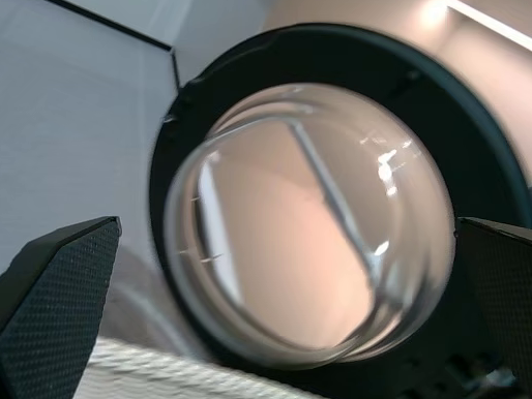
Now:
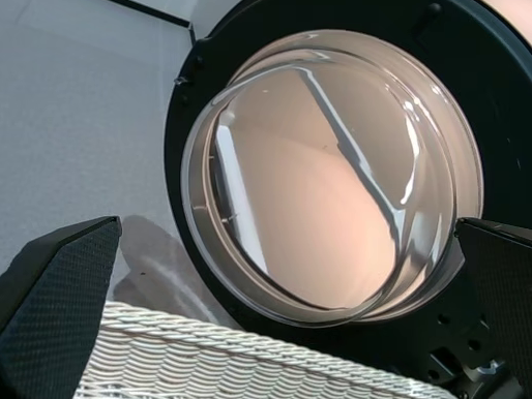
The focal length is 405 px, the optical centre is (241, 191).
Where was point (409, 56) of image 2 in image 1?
[387, 115]
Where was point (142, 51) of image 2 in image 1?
[127, 77]
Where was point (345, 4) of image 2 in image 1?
[330, 63]
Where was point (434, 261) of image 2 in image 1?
[406, 306]
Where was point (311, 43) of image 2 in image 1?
[297, 97]
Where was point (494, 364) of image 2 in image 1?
out of view
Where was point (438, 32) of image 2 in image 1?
[414, 96]
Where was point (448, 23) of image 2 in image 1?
[423, 89]
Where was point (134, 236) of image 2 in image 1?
hidden
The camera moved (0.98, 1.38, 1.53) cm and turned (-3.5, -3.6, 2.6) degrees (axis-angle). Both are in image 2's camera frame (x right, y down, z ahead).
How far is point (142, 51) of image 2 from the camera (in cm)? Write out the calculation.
Same point in image 1: (127, 77)
Lens distortion: small
Corrected for the turn = (127, 77) rotated by (3.5, 3.6, -2.6) degrees = (147, 57)
Disparity in y = 57 − 51 = 6 px, too small to triangulate
Depth ≈ 128.9 cm
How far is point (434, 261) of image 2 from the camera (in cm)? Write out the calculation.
Same point in image 1: (406, 306)
Lens distortion: small
Corrected for the turn = (406, 306) rotated by (3.5, 3.6, -2.6) degrees = (438, 274)
Disparity in y = 274 − 261 = 13 px
Pixels from centre = 274 − 191 = 83 px
Depth = (focal length × move down − pixels from centre × move ahead) / disparity = (405 × 1.38 − 83 × 1.53) / 13 = (558.9 − 126.99) / 13 = 431.91 / 13 = 33.2 cm
